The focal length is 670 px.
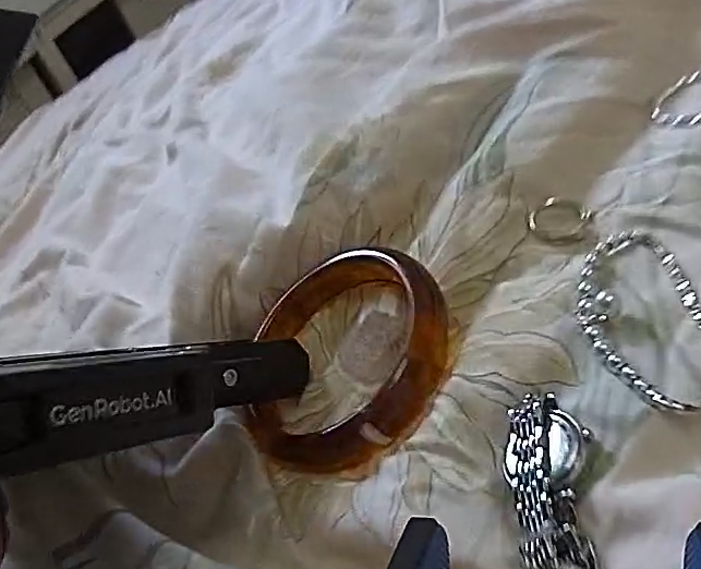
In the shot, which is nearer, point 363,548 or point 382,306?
point 363,548

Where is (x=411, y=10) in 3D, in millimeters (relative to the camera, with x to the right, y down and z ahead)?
(26, -153, 357)

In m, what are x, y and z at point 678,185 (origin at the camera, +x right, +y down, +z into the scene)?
(0.103, -0.034, 0.197)

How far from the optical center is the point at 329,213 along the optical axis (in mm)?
240

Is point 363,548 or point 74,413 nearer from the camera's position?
point 74,413

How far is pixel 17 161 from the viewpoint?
62.5 cm

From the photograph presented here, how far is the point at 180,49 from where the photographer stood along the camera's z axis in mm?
610

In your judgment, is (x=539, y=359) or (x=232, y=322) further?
(x=232, y=322)

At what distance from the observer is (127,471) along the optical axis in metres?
0.189

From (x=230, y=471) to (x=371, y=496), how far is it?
0.147 feet

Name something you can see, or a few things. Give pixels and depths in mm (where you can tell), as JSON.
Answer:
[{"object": "silver metal link watch", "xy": [554, 495], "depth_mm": 146}, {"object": "sparkling silver chain bracelets", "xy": [659, 324]}]

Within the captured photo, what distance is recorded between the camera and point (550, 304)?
187 millimetres

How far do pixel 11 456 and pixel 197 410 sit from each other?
47 millimetres

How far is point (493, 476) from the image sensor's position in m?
0.156

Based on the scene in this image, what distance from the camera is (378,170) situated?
24.6 centimetres

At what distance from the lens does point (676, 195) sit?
194 millimetres

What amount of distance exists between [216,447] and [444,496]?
7.1cm

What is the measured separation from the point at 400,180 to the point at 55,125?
0.564 m
